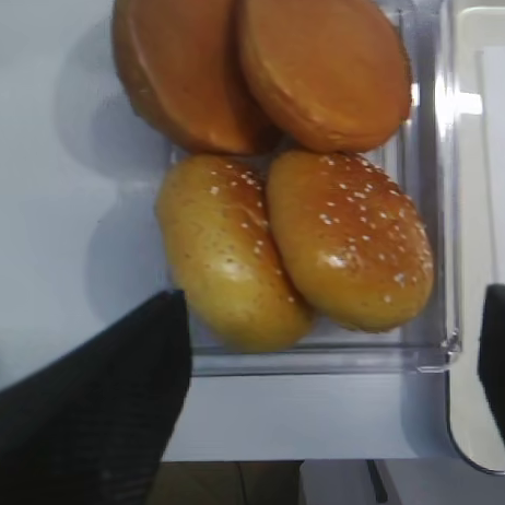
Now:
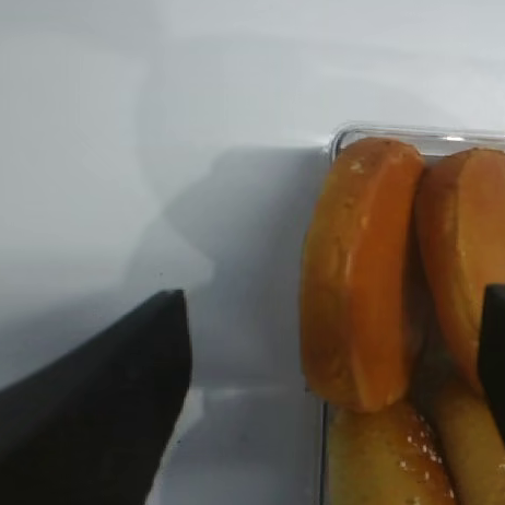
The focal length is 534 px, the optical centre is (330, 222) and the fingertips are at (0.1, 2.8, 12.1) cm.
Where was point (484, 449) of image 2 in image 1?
[289, 175]
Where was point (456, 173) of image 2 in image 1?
out of view
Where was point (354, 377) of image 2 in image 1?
[151, 82]
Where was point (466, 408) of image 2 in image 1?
[285, 154]
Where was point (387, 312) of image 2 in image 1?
[201, 58]
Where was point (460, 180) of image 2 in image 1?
out of view
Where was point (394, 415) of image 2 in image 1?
[223, 158]
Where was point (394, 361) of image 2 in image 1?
[214, 107]
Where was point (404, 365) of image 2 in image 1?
[240, 126]
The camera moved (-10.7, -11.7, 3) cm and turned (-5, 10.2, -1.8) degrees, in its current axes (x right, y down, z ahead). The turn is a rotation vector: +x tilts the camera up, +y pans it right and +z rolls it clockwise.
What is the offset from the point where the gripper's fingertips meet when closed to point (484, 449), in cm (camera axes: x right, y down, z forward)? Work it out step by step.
Match in image 1: (289, 175)
Lens distortion: small
Corrected for the turn = (289, 175) rotated by (5, -10.2, 1.8) degrees = (192, 122)
Shift in y = 122 − 449 = -327 px
Pixels from centre = 122 − 222 = -100 px
Depth = (focal length × move down − pixels from centre × move ahead) ÷ shift = (534 × (-11.7) − (-100) × 3) ÷ (-327) = (-6247.8 − (-300)) ÷ (-327) = -5947.8 ÷ (-327) = 18.2 cm
Right of the camera = (x − centre x) × depth ÷ focal length = (484 − 330) × 18.2 ÷ 534 = 5.2 cm
Down from the camera = (y − centre y) × depth ÷ focal length = (449 − 222) × 18.2 ÷ 534 = 7.7 cm
Offset = (right, down, depth) − fingertips = (5.2, 7.7, 18.2) − (0.1, 2.8, 12.1) = (5.1, 4.9, 6.1) cm
Between the fingers? no
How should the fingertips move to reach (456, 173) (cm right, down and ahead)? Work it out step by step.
Match in image 1: out of view, so can't triangulate
Depth by eye ≈ 18.8 cm
Right of the camera = (x − centre x) × depth ÷ focal length = (456 − 330) × 18.8 ÷ 534 = 4.4 cm
Down from the camera = (y − centre y) × depth ÷ focal length = (173 − 222) × 18.8 ÷ 534 = -1.7 cm
Offset = (right, down, depth) − fingertips = (4.4, -1.7, 18.8) − (0.1, 2.8, 12.1) = (4.3, -4.5, 6.7) cm
Between the fingers? no
